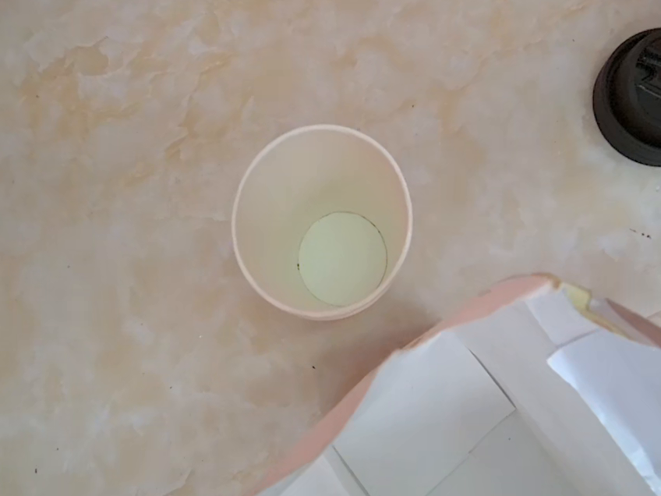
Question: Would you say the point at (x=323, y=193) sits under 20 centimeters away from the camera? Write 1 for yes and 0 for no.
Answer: 0

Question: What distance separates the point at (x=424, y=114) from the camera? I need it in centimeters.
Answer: 38.7 centimeters.

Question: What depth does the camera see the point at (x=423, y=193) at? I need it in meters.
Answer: 0.376 meters.

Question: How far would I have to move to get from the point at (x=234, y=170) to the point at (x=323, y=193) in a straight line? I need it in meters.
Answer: 0.099 meters.

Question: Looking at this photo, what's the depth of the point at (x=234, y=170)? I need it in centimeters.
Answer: 39.8 centimeters.

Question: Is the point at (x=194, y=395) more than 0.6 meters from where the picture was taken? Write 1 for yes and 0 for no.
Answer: 0

